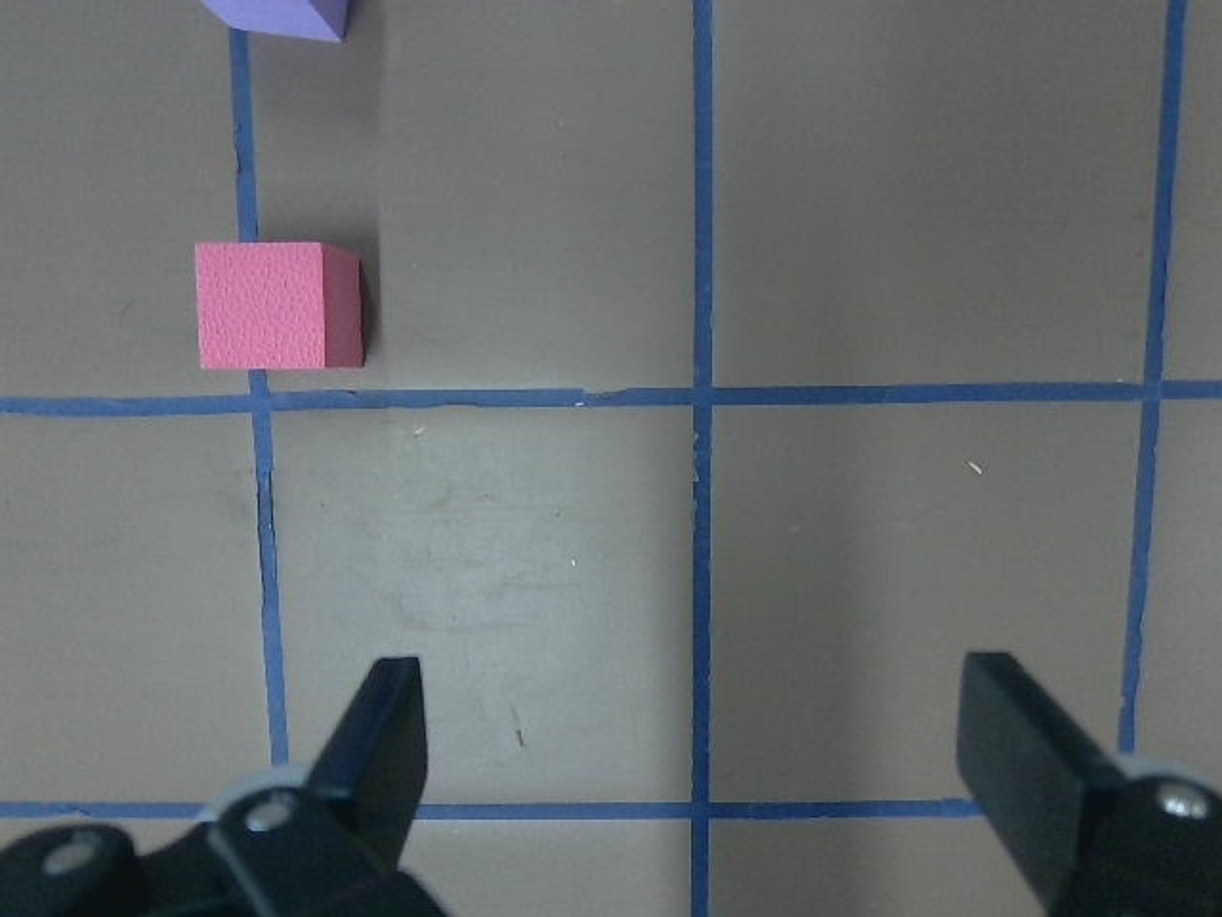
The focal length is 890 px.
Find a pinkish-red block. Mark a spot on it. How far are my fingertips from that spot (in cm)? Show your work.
Where the fingertips would meet: pixel (691, 672), depth ≈ 15.9 cm
Pinkish-red block: pixel (277, 304), depth ≈ 42.0 cm
Ahead = object depth - fingertip depth = 42.0 - 15.9 = 26.1 cm
Right of the fingertips ≈ -17.6 cm
Down from the fingertips ≈ -11.0 cm
Straight-line distance = √(ahead² + right² + down²) = √(26.1² + (-17.6)² + (-11.0)²) = 33.3 cm
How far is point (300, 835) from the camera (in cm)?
9.5
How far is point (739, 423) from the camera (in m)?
0.483
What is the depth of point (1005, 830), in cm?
12.7
